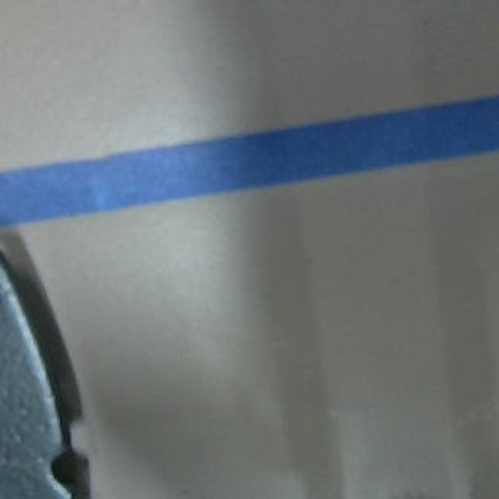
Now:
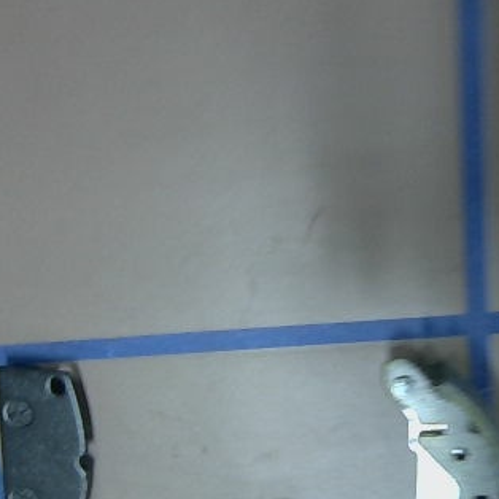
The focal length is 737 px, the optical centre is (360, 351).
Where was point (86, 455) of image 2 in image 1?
[68, 452]
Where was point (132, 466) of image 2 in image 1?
[177, 464]
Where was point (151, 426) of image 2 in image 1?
[216, 368]
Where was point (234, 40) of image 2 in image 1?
out of view
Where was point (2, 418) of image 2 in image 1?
out of view
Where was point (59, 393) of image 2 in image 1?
out of view
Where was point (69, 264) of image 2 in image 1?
out of view
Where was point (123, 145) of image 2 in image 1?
out of view
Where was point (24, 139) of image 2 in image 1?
out of view
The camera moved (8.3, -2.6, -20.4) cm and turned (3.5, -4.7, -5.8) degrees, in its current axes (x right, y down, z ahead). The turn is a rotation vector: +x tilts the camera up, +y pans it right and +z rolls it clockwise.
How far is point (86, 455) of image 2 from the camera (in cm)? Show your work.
Same point in image 1: (68, 452)
Lens distortion: small
Corrected for the turn = (68, 452) rotated by (-3.5, 4.7, 5.8) degrees = (123, 468)
Parallax in x = 123 − 86 = 37 px
Pixels from centre = 123 − 360 = -237 px
Depth = (focal length × move right − pixels from centre × move ahead) ÷ parallax = (737 × 8.3 − (-237) × (-20.4)) ÷ 37 = (6117.1 − 4834.8) ÷ 37 = 1282.3 ÷ 37 = 34.7 cm
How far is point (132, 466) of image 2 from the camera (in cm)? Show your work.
Same point in image 1: (177, 464)
Lens distortion: small
Corrected for the turn = (177, 464) rotated by (-3.5, 4.7, 5.8) degrees = (226, 492)
Parallax in x = 226 − 132 = 94 px
Pixels from centre = 226 − 360 = -134 px
Depth = (focal length × move right − pixels from centre × move ahead) ÷ parallax = (737 × 8.3 − (-134) × (-20.4)) ÷ 94 = (6117.1 − 2733.6) ÷ 94 = 3383.5 ÷ 94 = 36.0 cm
